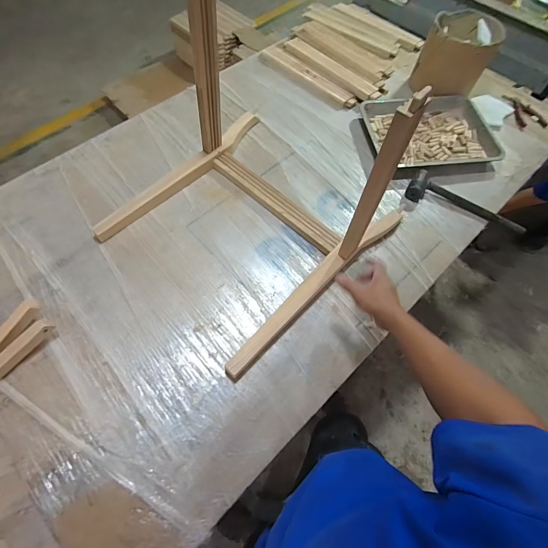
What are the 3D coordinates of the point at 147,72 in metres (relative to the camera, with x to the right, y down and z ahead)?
(-0.811, -1.281, 2.023)

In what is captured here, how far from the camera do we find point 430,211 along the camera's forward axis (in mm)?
930

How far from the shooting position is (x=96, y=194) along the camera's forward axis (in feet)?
2.868

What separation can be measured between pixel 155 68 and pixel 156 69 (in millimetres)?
11

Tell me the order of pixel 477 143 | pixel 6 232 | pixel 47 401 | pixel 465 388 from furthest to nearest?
pixel 477 143 → pixel 6 232 → pixel 47 401 → pixel 465 388

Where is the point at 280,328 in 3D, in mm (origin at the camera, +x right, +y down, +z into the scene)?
(13, 125, 731)

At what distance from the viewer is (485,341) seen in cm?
156.7

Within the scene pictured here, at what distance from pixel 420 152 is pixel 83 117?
2.199m

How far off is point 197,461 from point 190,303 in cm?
32.8

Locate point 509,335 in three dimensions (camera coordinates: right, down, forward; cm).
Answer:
(113.8, 29.7, 159.3)

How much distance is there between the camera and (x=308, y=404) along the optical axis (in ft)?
2.246

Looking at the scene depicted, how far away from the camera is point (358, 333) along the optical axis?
2.482 feet

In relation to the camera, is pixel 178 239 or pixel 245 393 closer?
pixel 245 393

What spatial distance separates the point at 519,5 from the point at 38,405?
2.128 metres

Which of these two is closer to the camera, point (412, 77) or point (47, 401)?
point (47, 401)

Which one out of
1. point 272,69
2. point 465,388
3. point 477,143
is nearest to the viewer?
point 465,388

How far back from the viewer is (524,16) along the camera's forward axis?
1.284 metres

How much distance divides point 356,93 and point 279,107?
260 mm

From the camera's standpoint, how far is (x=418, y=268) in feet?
2.753

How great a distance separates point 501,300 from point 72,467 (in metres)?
1.862

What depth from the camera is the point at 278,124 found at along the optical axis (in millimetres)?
1033

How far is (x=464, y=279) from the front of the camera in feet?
5.555

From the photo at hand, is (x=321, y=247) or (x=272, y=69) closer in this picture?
(x=321, y=247)
